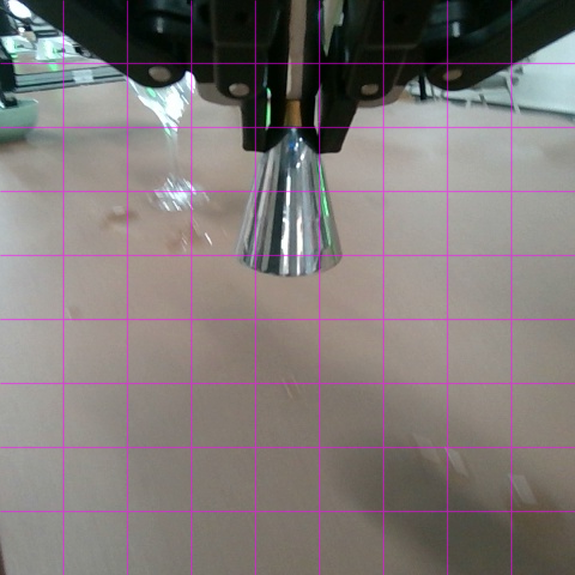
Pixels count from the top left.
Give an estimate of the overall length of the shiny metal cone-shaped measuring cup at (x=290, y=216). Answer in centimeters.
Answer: 4.2cm.
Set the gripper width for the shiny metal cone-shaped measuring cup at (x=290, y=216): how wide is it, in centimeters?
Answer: 3.0cm.
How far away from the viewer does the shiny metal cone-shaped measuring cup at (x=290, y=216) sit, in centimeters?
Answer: 15.4cm.
